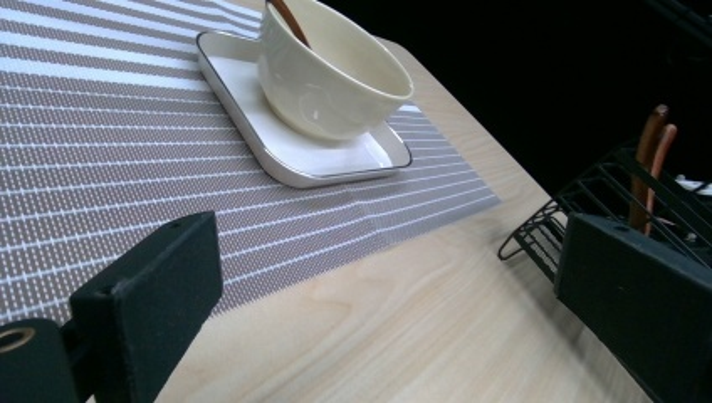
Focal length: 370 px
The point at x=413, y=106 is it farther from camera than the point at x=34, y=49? yes
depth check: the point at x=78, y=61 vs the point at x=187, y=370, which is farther point at x=78, y=61
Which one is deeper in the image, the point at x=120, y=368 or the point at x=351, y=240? point at x=351, y=240
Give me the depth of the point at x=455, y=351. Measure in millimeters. 217
